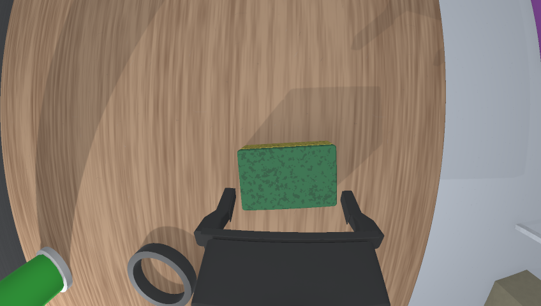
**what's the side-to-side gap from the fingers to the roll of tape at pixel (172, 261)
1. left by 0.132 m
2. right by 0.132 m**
1.

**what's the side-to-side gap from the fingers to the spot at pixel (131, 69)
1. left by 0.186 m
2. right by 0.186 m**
1.

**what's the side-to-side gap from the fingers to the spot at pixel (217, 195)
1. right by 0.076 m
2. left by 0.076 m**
2.

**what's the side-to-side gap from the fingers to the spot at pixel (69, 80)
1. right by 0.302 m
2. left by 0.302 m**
2.

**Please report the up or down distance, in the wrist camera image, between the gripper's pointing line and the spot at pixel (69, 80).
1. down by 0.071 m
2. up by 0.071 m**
2.

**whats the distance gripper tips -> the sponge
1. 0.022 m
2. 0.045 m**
2.

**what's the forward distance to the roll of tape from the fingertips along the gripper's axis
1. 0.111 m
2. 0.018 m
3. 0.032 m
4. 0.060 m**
2.

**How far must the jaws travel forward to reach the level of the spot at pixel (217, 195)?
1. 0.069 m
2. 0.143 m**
1.

